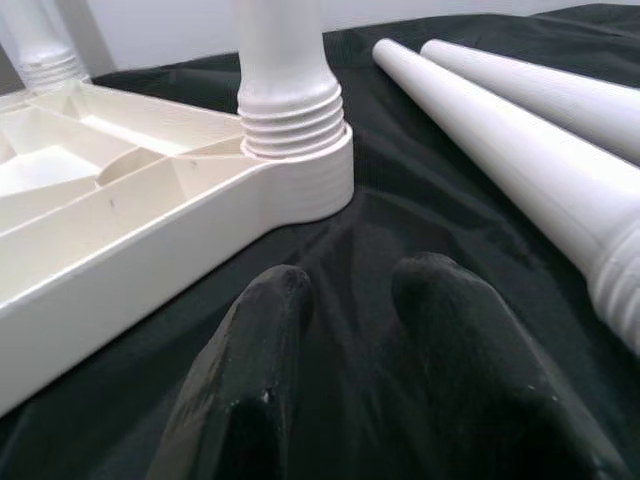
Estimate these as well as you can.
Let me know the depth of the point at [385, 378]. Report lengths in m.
0.123 metres
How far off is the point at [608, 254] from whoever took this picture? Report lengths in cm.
11.3 centimetres
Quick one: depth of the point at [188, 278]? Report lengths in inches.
6.6 inches
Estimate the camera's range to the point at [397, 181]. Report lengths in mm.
221 millimetres
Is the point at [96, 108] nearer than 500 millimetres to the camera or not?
yes
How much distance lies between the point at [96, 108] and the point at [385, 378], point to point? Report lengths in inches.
14.6 inches
